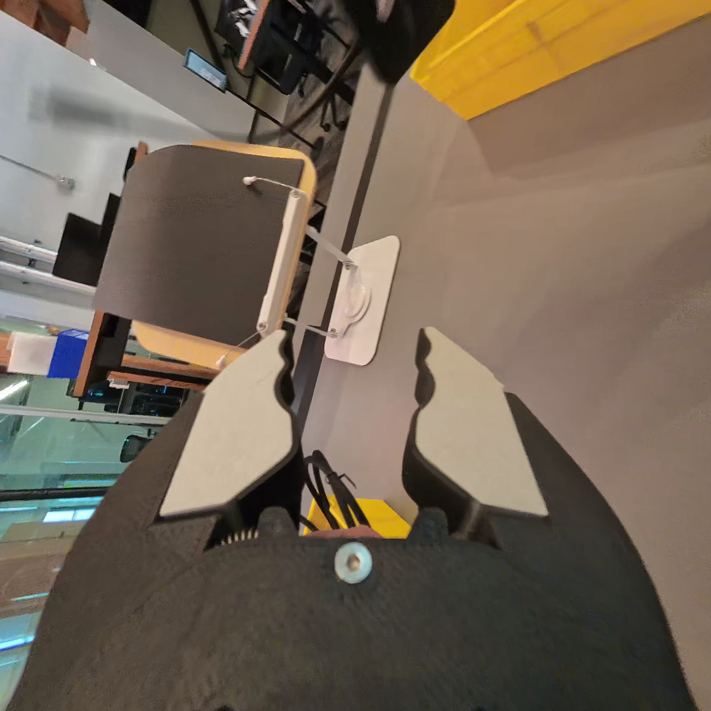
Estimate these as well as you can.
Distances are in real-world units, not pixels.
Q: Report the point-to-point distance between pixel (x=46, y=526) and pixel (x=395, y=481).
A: The distance is about 410.8 cm.
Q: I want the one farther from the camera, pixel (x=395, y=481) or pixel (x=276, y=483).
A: pixel (x=395, y=481)
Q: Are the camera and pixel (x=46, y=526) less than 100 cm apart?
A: No
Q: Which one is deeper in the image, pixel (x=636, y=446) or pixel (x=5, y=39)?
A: Pixel (x=5, y=39) is further.
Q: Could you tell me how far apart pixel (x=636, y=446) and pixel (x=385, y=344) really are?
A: approx 30.8 cm
